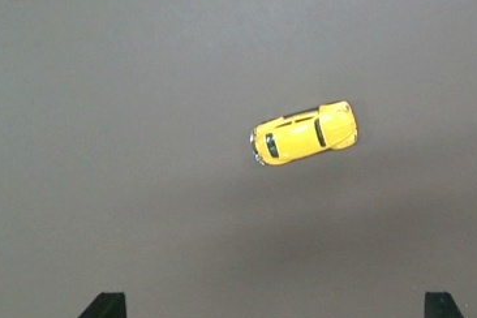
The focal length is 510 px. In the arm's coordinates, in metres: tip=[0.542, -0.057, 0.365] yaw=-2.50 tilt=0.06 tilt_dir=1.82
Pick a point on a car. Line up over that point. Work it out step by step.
Car: pixel (283, 140)
Spot straight below the gripper: (306, 123)
Offset right in the picture ~ -0.023 m
Offset up in the picture ~ -0.016 m
Picture right, in the arm's axes = (cos(yaw), sin(yaw)) = (cos(-2.50), sin(-2.50)) = (-0.801, -0.598)
Picture up, in the arm's axes = (-sin(yaw), cos(yaw)) = (0.598, -0.801)
Move = offset right * picture right + offset up * picture up = -0.023 * (-0.801, -0.598) + (-0.016) * (0.598, -0.801) = (0.009, 0.027) m
New position = tip + move = (0.542, -0.057) + (0.009, 0.027) = (0.551, -0.030) m
Distance to move = sqrt(0.009**2 + 0.027**2) = 0.028 m
Already lined up (within 0.02 m)? 0.028 >= 0.02, so no
